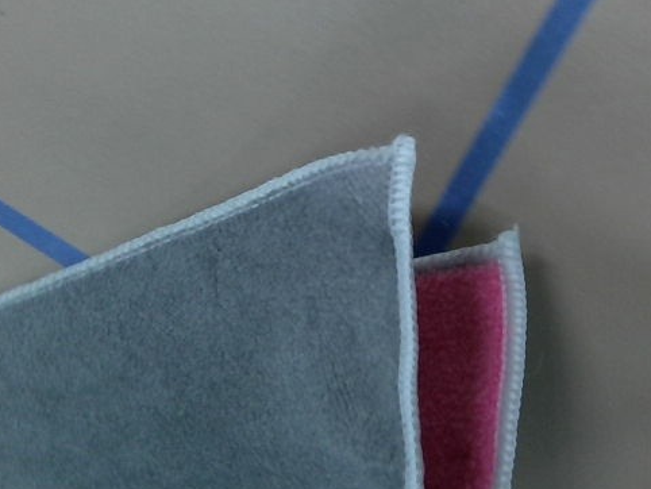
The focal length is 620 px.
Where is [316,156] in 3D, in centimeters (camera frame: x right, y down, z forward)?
(-0.3, -3.1, 21.4)

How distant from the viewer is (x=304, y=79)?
0.21 metres

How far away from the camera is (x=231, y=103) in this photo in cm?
22.0

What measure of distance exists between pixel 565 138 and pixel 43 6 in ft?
0.64

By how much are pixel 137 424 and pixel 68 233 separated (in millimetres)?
82

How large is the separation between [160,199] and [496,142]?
12.5cm

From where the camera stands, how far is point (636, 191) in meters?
0.18

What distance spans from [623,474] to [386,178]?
125mm

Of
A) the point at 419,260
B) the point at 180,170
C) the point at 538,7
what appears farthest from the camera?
the point at 180,170

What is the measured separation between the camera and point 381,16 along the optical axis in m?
0.20

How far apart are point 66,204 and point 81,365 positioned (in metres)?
0.07

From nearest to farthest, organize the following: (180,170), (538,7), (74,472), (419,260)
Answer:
(538,7) < (419,260) < (180,170) < (74,472)

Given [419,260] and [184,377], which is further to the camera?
[184,377]

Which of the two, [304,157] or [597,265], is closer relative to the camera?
[597,265]

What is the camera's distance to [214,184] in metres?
0.23

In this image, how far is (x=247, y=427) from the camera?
236mm

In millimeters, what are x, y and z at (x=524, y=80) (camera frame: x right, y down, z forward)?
(61, -51, 187)

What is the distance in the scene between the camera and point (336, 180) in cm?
20.7

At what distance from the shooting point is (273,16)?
20.8 centimetres

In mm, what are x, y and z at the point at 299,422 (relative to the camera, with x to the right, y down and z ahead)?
(-9, 63, 226)

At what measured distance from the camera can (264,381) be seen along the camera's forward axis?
0.755 feet

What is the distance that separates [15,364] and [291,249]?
0.460 ft

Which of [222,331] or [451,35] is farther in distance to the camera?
[222,331]
